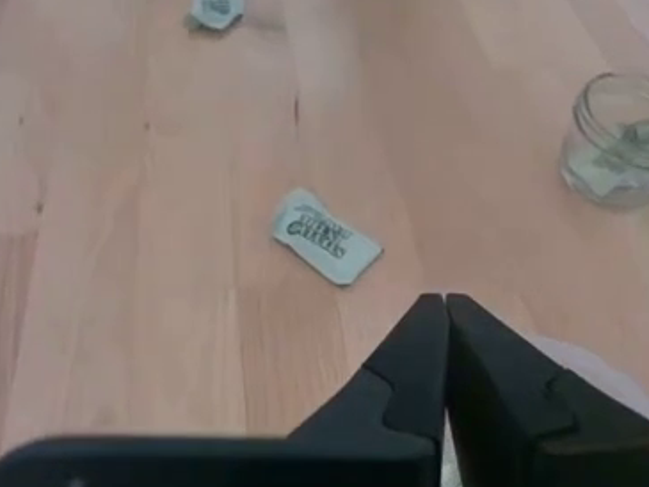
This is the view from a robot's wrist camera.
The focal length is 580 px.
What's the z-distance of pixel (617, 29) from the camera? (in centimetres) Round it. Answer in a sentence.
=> The range from the camera to pixel (617, 29) is 44 centimetres.
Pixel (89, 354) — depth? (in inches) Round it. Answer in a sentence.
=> The z-distance from the camera to pixel (89, 354) is 10 inches.
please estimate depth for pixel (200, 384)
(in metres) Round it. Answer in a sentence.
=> Pixel (200, 384) appears at a camera distance of 0.25 metres.
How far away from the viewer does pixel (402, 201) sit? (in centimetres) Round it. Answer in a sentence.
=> The z-distance from the camera to pixel (402, 201) is 32 centimetres.
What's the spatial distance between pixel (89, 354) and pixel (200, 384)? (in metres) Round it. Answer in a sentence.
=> Between pixel (89, 354) and pixel (200, 384), the distance is 0.05 metres.
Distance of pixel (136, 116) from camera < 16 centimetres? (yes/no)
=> No.
